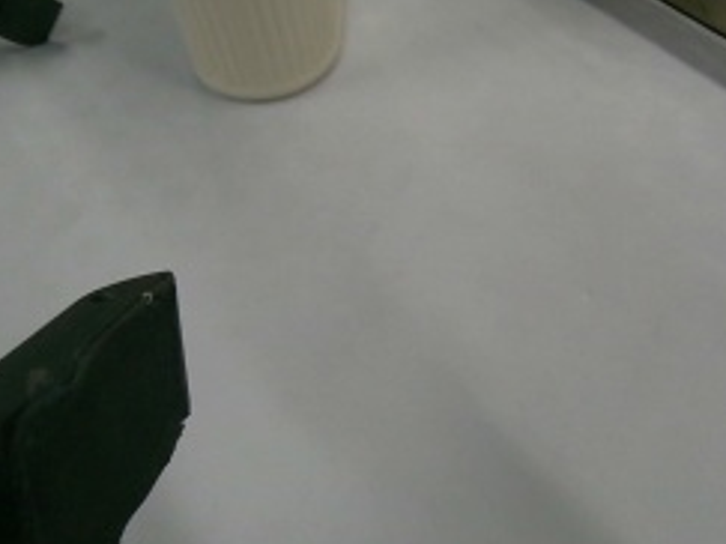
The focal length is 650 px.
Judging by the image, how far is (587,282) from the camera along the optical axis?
182mm

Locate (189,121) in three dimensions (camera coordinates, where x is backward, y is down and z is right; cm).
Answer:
(-23.6, -5.4, -6.1)

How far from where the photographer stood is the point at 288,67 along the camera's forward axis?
227 millimetres

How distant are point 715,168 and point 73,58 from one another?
240mm

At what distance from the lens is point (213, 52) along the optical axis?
0.732 feet

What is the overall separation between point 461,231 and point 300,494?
0.088 meters

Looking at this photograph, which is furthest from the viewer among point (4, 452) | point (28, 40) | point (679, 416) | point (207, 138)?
point (28, 40)

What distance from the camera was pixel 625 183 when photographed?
7.84 inches

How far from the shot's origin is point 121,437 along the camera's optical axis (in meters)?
0.075

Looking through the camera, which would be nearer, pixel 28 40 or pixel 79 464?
pixel 79 464

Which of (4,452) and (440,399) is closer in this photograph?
(4,452)

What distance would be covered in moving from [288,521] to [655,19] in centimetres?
21.9

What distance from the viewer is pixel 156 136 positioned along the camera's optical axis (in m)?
0.234

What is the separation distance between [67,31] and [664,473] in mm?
270

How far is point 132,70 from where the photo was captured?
10.05 inches

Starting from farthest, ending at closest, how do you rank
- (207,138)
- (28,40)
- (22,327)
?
(28,40) → (207,138) → (22,327)

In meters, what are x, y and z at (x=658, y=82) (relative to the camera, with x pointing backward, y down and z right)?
(-0.221, -0.068, 0.106)

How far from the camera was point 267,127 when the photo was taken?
0.758 feet

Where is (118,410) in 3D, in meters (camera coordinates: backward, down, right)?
(-0.075, 0.015, -0.027)

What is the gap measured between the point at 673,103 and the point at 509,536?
0.509 feet

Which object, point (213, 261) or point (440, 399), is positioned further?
point (213, 261)

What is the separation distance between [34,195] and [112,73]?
0.200 feet

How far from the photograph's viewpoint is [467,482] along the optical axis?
15.8 centimetres
